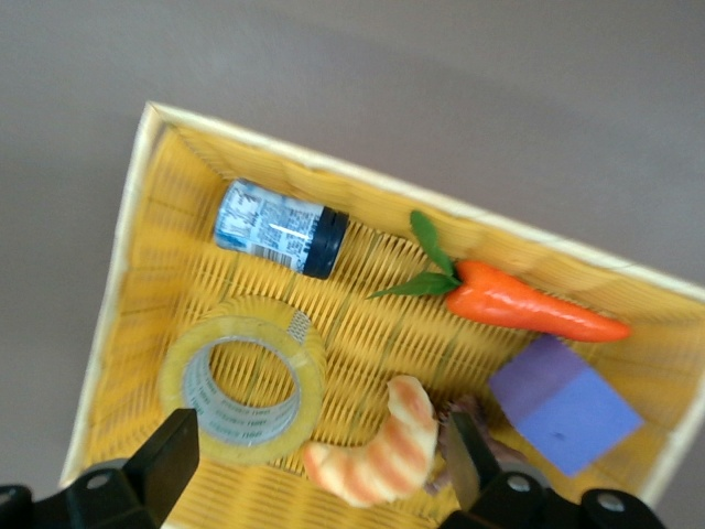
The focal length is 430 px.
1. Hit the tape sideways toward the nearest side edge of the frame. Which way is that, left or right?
left
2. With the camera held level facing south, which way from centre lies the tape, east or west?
east
